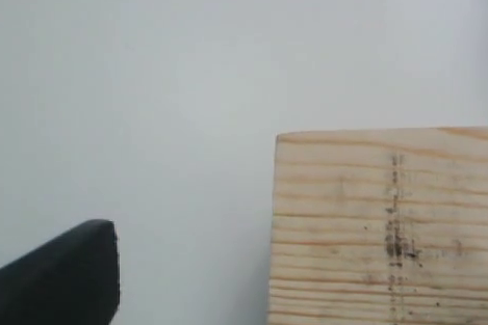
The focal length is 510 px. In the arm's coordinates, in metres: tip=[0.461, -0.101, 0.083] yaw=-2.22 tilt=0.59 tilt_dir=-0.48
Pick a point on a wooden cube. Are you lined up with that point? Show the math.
Wooden cube: pixel (404, 214)
Where the gripper would land: (336, 269)
Offset right in the image: about 0.019 m
Offset up in the image: about 0.016 m
Image right, in the arm's axes = (cos(yaw), sin(yaw)) = (cos(-2.22), sin(-2.22)) = (-0.605, -0.797)
Image up, in the arm's axes = (-sin(yaw), cos(yaw)) = (0.797, -0.605)
Move = offset right * image right + offset up * image up = 0.019 * (-0.605, -0.797) + 0.016 * (0.797, -0.605) = (0.001, -0.025) m
New position = tip + move = (0.461, -0.101) + (0.001, -0.025) = (0.462, -0.126) m
Length of the move = sqrt(0.001^2 + (-0.025)^2) = 0.025 m
Lined up (within 0.02 m)? 0.025 >= 0.02, so no
